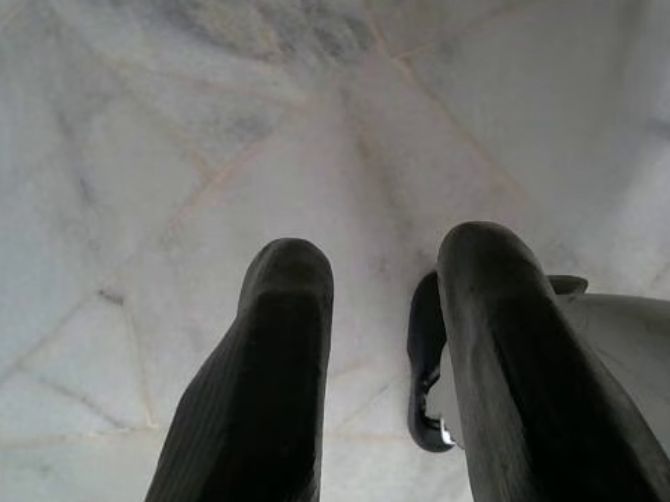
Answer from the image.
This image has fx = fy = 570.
### How far away does the pale tiled floor located at (110, 103) sit from the point where this was shot in m?
0.677 meters

### Work out how far the surface at (663, 39) is from the camera's viewpoint. In m, please.
0.627 meters

### Report the point-to-point distance between the pale tiled floor located at (110, 103) and the surface at (384, 322). In m, please.
0.419 meters

### i need the depth for the surface at (386, 260)
In m, please.
0.652 meters

### what is distance of the surface at (280, 49) to the camera
In m, please.
0.659 meters

